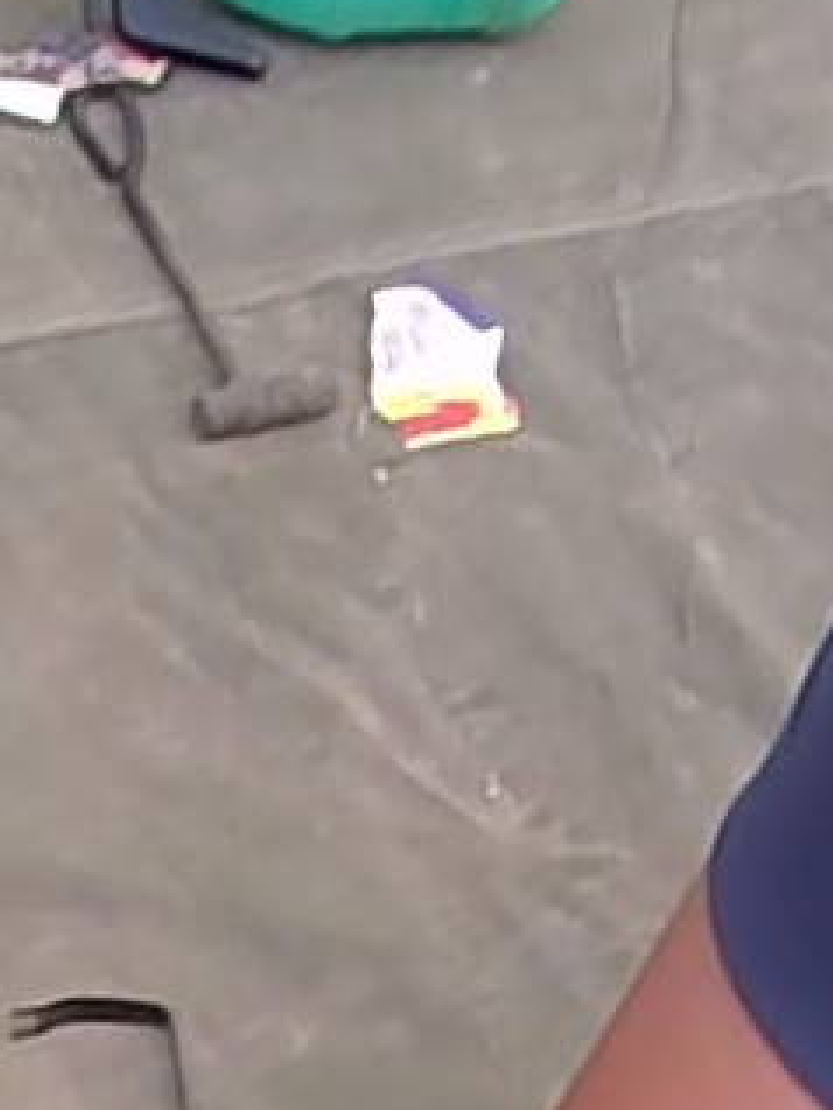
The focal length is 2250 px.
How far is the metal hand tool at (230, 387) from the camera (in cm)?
113.8
